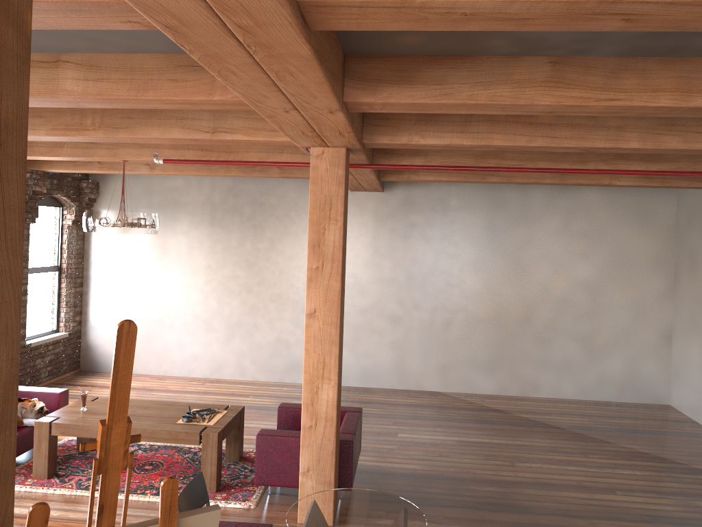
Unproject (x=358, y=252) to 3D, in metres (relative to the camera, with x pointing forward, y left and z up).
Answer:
(9.60, -0.11, -0.28)

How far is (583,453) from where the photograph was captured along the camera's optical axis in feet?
22.5

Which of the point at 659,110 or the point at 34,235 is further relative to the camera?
the point at 34,235

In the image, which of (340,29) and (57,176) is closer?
(340,29)

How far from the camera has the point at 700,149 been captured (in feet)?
15.3

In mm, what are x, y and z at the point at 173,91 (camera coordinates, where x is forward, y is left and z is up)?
(3547, 1035, 839)

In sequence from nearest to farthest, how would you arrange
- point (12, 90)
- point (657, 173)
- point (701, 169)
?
point (12, 90)
point (657, 173)
point (701, 169)

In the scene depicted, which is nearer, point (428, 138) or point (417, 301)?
point (428, 138)

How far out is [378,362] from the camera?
9564 millimetres

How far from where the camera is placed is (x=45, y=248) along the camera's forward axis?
928 cm

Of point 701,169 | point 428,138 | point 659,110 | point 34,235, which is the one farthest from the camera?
point 34,235

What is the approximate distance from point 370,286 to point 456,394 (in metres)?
2.12

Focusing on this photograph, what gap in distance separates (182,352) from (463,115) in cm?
682

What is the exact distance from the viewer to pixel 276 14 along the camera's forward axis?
2.01 meters

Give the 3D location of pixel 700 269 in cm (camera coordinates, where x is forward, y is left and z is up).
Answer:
(834, -480, -47)

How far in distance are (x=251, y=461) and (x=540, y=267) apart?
5338 mm

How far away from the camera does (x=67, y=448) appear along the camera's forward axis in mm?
6426

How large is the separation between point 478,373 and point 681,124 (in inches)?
222

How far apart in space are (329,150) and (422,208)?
15.6ft

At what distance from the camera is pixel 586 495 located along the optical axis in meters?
5.74

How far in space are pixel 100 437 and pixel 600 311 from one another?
897 cm

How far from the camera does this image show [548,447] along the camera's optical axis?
7034mm

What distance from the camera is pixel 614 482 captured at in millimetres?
6078
